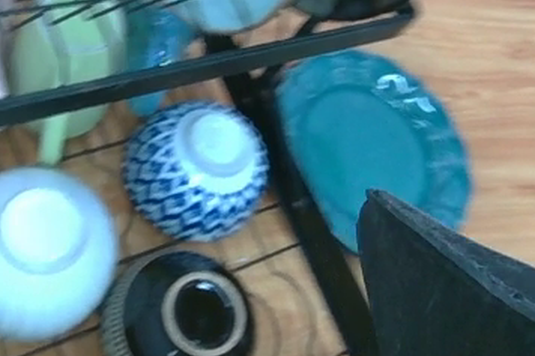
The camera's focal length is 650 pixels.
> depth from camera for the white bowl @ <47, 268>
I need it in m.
0.392 m from the camera.
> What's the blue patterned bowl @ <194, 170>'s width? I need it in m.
Approximately 0.107 m.
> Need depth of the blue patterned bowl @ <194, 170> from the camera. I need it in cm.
I'd say 47.0 cm.
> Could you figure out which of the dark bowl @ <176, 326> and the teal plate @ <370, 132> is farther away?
The teal plate is further.
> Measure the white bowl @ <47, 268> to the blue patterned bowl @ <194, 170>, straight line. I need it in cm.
Somewhere around 13.1 cm.
